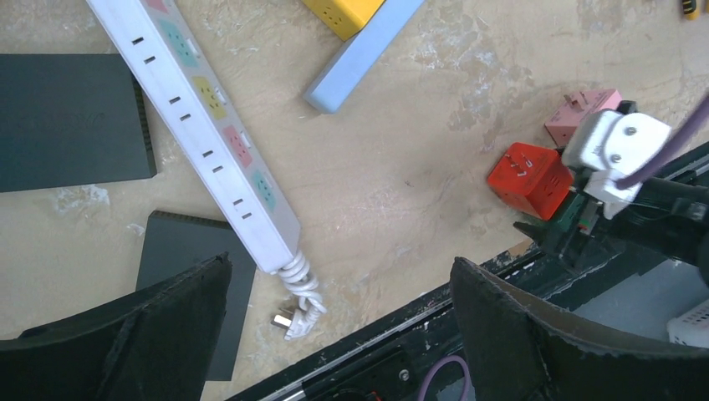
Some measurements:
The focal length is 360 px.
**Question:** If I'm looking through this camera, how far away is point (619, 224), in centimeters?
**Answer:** That's 28.6 cm.

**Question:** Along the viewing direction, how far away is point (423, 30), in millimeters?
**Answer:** I'd say 374 mm.

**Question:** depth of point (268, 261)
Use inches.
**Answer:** Point (268, 261) sits about 11.6 in away.

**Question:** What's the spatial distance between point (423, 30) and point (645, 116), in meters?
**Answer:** My estimate is 0.225 m.

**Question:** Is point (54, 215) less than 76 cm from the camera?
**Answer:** Yes

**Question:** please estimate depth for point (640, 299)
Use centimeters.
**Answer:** 58.2 cm.

